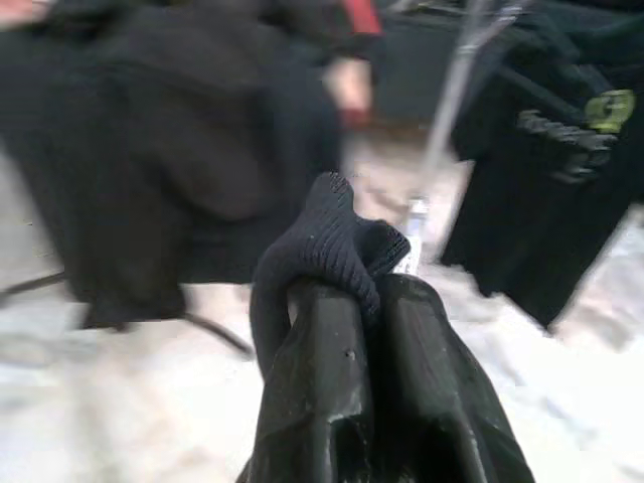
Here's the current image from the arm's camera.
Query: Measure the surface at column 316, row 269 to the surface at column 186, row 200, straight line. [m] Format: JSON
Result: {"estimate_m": 0.259}
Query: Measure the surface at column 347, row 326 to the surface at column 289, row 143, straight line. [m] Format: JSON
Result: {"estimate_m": 0.246}
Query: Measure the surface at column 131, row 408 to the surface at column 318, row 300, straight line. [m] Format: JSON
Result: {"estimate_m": 0.917}
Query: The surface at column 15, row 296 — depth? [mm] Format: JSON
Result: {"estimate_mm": 945}
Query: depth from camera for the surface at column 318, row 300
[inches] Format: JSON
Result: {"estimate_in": 2.8}
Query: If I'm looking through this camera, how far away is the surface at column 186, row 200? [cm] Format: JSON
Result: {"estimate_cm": 31.1}
